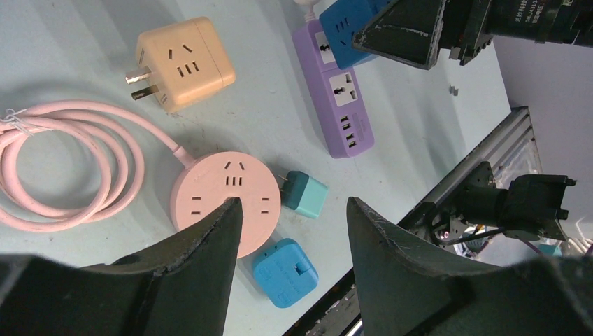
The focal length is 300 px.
**If this image were projected onto a see-through screen, is the tan cube adapter at (186,69) on the left or right for viewers behind the screen?**
right

**Which side of the tan cube adapter at (186,69) is the dark blue cube socket adapter at (284,273) on, left or right?**
right

**If your eyes travel up the frame, which of the tan cube adapter at (186,69) or the dark blue cube socket adapter at (284,273) is the final one they meet?**
the tan cube adapter

**If the picture were flipped upside down, would the tan cube adapter at (186,69) be below the dark blue cube socket adapter at (284,273)?**
yes

